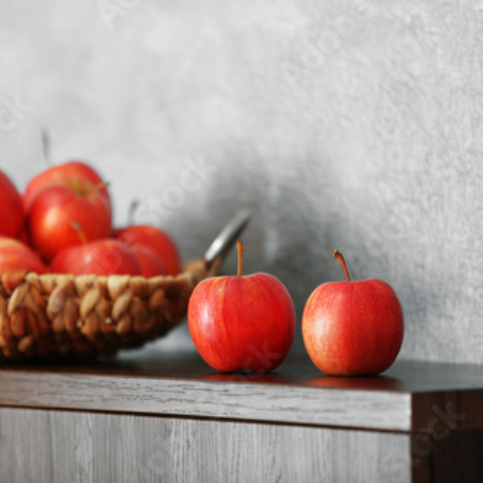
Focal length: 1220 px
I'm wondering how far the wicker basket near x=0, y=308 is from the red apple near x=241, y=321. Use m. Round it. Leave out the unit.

0.19

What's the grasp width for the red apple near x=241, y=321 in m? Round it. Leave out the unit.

0.07

